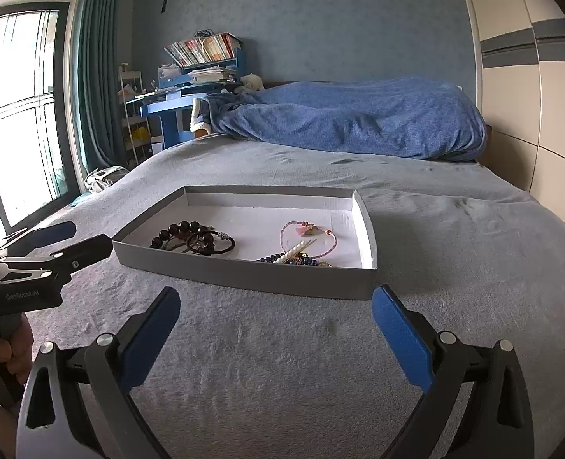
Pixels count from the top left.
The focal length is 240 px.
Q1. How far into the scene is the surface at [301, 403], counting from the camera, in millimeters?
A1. 122 millimeters

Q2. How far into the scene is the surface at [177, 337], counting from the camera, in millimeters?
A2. 167 millimeters

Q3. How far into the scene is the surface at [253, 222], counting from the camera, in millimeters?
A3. 342 millimeters

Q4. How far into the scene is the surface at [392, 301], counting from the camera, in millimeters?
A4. 92 millimeters

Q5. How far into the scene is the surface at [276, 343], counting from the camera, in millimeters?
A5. 168 millimeters

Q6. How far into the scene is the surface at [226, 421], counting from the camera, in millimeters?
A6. 109 millimeters

